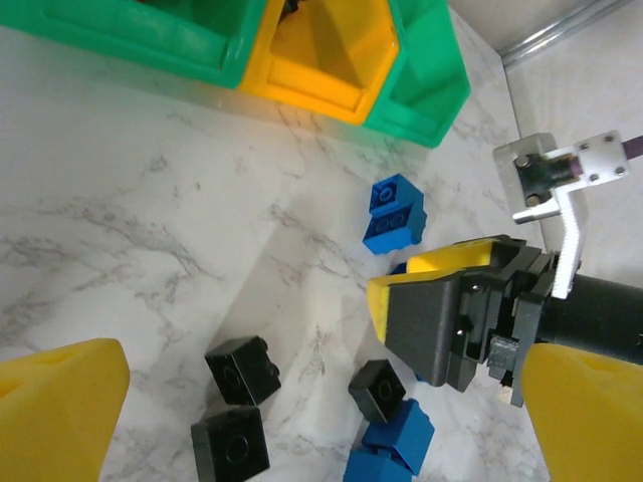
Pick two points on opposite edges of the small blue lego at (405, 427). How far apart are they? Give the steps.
Physical size: about 3.9 cm
Edges: (391, 453), (418, 406)
Size in the image = sqrt((418 - 391)^2 + (453 - 406)^2) = 54 px
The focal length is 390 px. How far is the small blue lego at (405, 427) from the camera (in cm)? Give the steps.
Depth = focal length * physical size / size in the image = 390 * 3.9 / 54 = 28.2 cm
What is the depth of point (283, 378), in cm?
25.3
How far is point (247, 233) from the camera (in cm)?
26.4
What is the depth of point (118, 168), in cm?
21.7
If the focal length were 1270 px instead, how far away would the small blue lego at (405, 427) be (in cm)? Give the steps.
Depth = focal length * physical size / size in the image = 1270 * 3.9 / 54 = 91.7 cm
